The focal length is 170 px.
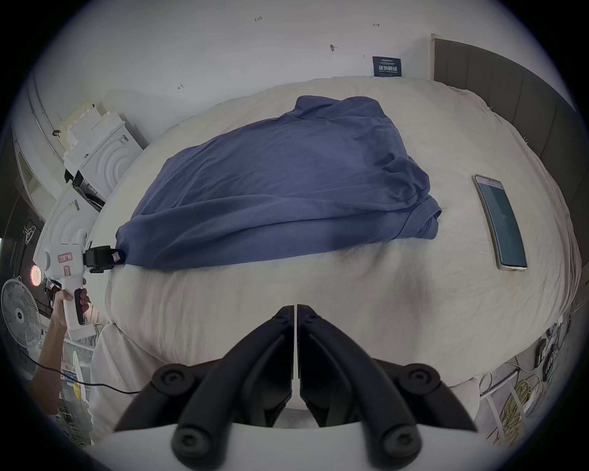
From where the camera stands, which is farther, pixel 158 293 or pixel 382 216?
pixel 158 293

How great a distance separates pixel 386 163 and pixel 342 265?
6.24 inches

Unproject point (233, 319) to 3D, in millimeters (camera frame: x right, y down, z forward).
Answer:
(-67, 92, 170)

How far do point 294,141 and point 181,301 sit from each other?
330 mm

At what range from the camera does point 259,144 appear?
0.330 meters

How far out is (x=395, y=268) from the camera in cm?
15.6

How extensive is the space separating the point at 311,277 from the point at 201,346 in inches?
6.13

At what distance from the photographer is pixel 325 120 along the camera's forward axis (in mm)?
308

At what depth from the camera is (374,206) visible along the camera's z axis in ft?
0.600

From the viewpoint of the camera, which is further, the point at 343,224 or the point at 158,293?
the point at 158,293

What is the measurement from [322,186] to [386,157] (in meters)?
0.105

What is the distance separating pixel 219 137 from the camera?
1.313 ft

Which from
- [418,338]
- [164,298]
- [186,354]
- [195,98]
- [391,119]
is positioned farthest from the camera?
[195,98]

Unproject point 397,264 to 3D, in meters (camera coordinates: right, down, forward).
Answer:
(0.105, 0.030, 0.157)

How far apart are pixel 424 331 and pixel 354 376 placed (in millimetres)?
135

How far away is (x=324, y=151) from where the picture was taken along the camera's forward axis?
0.881 ft

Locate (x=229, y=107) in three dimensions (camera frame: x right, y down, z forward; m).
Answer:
(-0.301, -0.601, 0.635)

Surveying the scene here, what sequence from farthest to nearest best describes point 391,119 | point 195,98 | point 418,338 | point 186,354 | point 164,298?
point 195,98 → point 391,119 → point 164,298 → point 186,354 → point 418,338

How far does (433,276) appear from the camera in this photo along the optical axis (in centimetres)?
14.1

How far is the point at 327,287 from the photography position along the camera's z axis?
166 millimetres

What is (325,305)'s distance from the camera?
0.516 ft

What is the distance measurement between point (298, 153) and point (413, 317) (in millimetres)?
287

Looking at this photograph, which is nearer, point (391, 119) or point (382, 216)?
point (382, 216)
